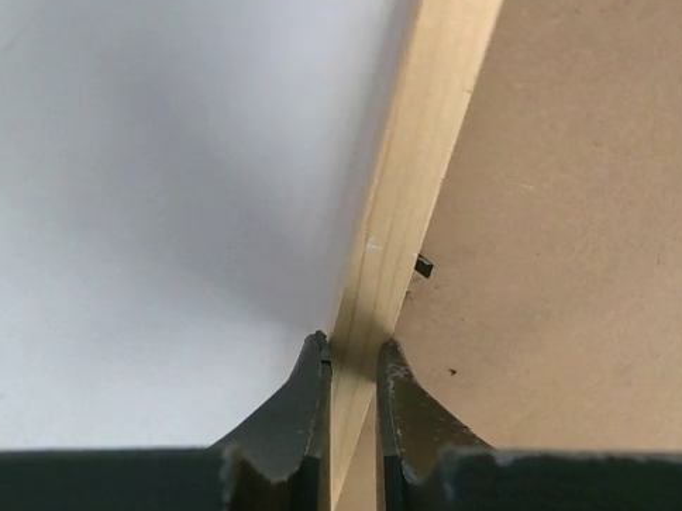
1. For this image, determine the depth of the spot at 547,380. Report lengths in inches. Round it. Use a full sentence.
Measured from the camera, the spot at 547,380 is 6 in away.
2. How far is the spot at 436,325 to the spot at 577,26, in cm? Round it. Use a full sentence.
The spot at 577,26 lies at a distance from the spot at 436,325 of about 7 cm.
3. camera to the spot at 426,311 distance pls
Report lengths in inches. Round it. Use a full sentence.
The camera sees the spot at 426,311 at a depth of 5 in.
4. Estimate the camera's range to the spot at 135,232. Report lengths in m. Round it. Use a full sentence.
Along the camera's viewing axis, the spot at 135,232 is 0.14 m out.
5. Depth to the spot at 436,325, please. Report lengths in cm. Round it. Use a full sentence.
The spot at 436,325 is at a depth of 14 cm.
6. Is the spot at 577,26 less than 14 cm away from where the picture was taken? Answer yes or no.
Yes
